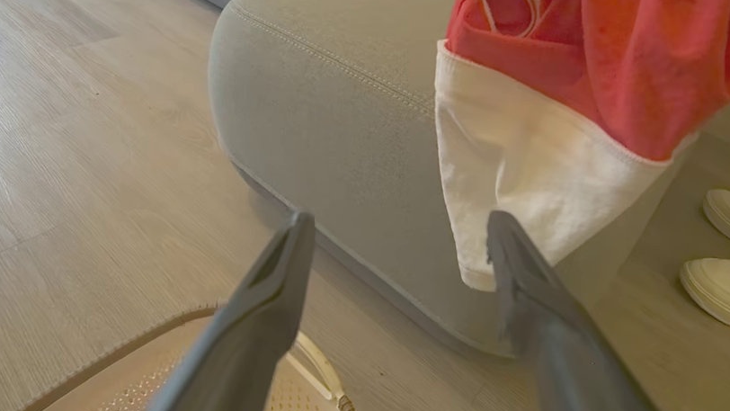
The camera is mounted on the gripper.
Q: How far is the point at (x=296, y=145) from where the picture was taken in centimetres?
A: 54.3 centimeters
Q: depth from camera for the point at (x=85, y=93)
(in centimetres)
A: 97.7 centimeters
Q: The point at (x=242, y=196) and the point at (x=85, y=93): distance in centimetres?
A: 47.5 centimeters
